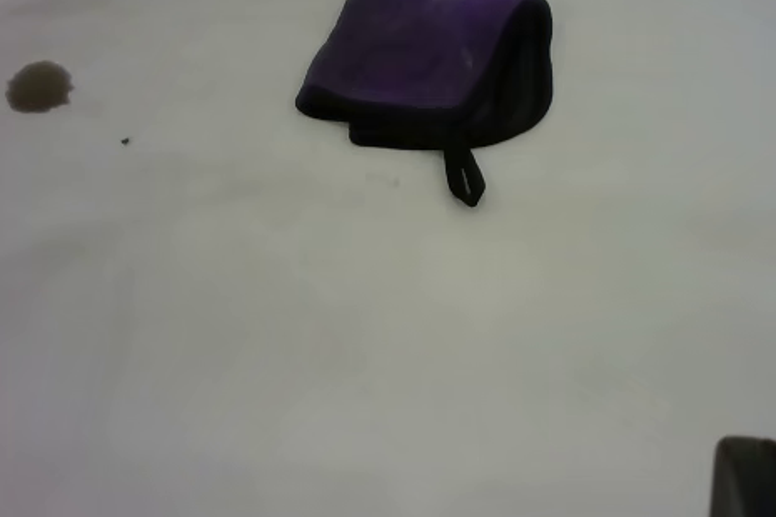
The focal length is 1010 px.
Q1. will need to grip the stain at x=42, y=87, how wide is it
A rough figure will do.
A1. About 4 cm, judging by the image.

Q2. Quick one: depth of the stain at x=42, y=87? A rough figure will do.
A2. About 58 cm from the camera.

